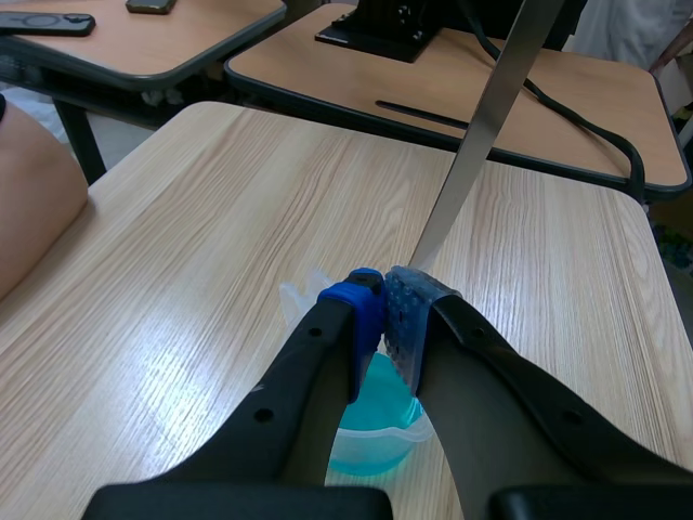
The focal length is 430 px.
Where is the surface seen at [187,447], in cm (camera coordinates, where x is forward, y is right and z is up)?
(27.9, -10.7, -11.8)

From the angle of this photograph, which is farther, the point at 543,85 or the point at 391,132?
the point at 543,85

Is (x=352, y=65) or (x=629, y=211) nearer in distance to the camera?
(x=629, y=211)

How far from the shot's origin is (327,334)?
90 mm

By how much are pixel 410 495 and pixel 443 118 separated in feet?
1.648

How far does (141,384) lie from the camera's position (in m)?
0.307

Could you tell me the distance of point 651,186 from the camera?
1.757 ft

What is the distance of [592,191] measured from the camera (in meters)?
0.524

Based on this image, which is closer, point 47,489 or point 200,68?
point 47,489

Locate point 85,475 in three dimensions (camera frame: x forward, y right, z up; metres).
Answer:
(0.263, -0.165, -0.129)

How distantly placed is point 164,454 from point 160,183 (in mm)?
299

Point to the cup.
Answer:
(374, 434)

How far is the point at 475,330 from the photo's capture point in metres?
0.089

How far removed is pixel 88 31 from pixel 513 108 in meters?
0.744

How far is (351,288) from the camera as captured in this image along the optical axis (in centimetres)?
11.0

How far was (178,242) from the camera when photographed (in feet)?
1.333

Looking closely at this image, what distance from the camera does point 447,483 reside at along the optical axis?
0.902 feet

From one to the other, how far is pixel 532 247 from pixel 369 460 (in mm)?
296
